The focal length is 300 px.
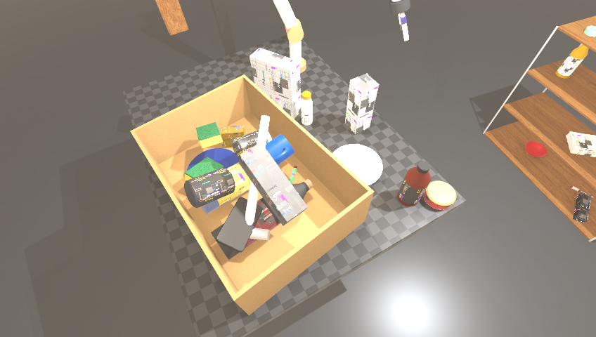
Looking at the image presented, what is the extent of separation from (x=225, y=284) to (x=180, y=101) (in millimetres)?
843

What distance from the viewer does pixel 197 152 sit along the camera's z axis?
3.407 feet

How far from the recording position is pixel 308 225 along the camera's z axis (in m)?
0.863

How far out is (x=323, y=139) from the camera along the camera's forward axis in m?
1.052

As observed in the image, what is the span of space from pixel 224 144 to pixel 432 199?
27.06 inches

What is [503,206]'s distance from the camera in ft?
5.545

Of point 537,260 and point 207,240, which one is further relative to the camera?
point 537,260

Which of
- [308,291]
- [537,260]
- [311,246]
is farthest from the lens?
[537,260]

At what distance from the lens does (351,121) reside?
3.405 ft

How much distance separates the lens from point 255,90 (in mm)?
981

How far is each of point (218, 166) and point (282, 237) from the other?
1.017 ft

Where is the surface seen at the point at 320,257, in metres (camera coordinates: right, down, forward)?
(0.060, 0.241, 0.807)

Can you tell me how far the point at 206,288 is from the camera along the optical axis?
77.5 centimetres

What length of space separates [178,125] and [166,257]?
949 millimetres

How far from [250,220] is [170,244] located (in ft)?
0.922

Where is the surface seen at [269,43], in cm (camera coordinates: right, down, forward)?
(-13.5, -59.1, 140.8)

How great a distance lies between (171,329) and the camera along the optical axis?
1401 mm

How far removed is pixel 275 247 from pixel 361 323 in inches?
32.56

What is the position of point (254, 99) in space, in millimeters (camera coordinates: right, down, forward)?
(-153, -241, 1036)

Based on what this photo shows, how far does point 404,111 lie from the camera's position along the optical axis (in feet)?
7.071

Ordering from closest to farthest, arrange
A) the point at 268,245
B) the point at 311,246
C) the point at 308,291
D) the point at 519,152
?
1. the point at 311,246
2. the point at 308,291
3. the point at 268,245
4. the point at 519,152

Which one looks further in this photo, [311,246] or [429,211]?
[429,211]
